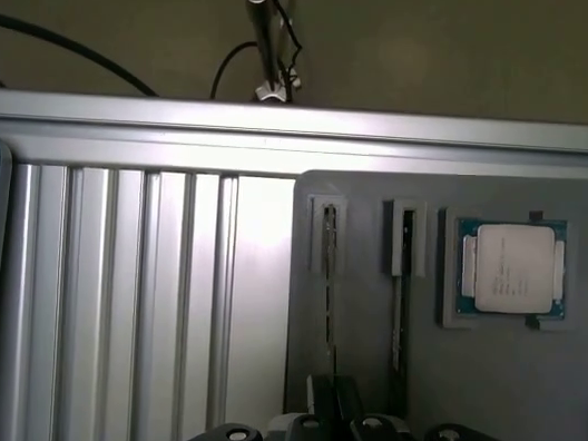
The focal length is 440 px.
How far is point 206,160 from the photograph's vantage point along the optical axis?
22.8 centimetres

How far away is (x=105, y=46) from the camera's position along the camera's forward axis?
3.523ft

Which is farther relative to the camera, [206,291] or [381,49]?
[381,49]

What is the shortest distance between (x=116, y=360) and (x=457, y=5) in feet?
3.871

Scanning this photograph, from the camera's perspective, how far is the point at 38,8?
3.538 ft

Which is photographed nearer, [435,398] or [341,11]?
[435,398]

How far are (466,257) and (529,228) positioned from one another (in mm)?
33

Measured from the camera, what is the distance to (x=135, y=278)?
0.746ft

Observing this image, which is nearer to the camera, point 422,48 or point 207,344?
point 207,344

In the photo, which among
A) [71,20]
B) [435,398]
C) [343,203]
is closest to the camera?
[343,203]

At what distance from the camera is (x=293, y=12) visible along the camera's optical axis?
3.569 ft

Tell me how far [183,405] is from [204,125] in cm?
14.7

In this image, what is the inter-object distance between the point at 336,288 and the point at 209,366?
0.258 feet

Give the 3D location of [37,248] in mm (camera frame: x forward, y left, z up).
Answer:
(226, 133, -15)

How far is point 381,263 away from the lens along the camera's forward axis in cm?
21.9

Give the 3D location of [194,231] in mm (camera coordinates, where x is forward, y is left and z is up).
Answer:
(229, 52, -6)

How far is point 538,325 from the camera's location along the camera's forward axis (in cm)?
21.0

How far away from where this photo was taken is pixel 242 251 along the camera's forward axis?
228mm

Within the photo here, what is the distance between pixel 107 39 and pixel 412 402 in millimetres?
1135

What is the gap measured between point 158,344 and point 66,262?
0.065 meters

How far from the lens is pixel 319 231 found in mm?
198

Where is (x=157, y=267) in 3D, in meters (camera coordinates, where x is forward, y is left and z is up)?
(0.228, 0.071, -0.025)

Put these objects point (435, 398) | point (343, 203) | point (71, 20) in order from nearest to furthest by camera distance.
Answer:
1. point (343, 203)
2. point (435, 398)
3. point (71, 20)
